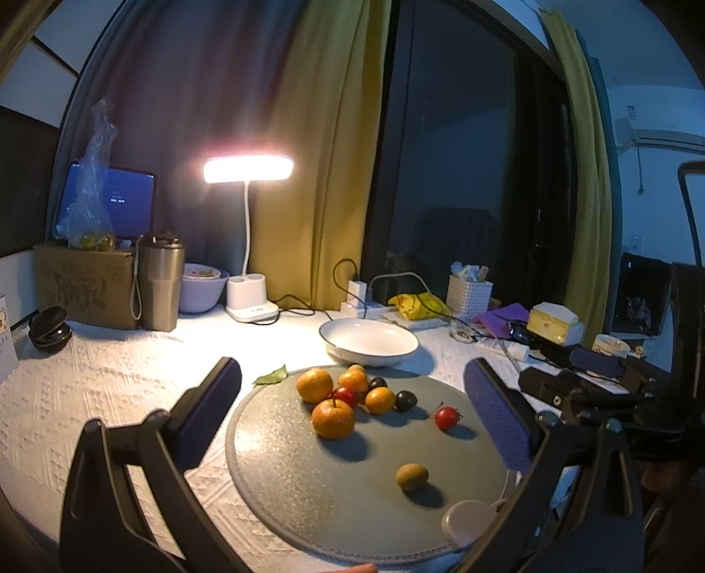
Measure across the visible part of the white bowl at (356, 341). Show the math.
True size ≈ 17.1 cm
Edges: (320, 335), (416, 349)
Size in the image = √((416 - 320)² + (349 - 335)²) = 97 px
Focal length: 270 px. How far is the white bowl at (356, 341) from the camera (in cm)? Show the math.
Depth = focal length × true size / size in the image = 270 × 17.1 / 97 = 47.6 cm
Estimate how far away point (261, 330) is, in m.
0.490
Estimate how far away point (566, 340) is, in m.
0.426
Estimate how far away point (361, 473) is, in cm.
20.1
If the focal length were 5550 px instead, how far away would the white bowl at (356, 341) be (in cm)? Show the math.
Depth = focal length × true size / size in the image = 5550 × 17.1 / 97 = 978.4 cm
